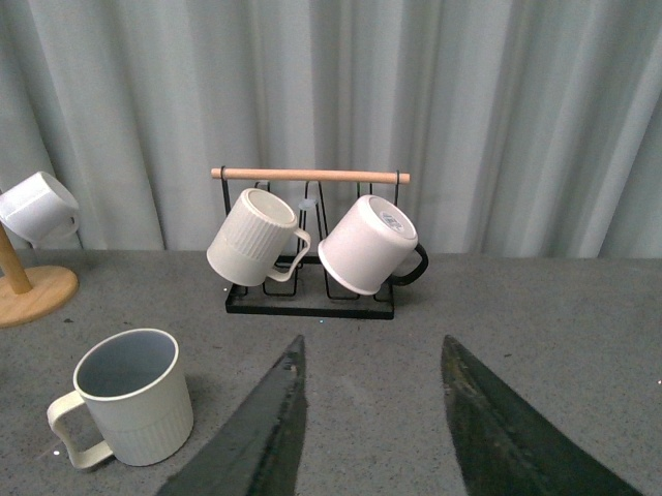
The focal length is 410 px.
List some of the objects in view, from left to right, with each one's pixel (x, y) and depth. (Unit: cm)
1. wooden mug stand: [29, 295], 56.9 cm
2. white mug: [37, 208], 50.9 cm
3. white mug: [131, 382], 38.3 cm
4. white mug: [245, 249], 47.6 cm
5. black metal drying rack: [310, 290], 59.3 cm
6. white mug: [362, 251], 45.9 cm

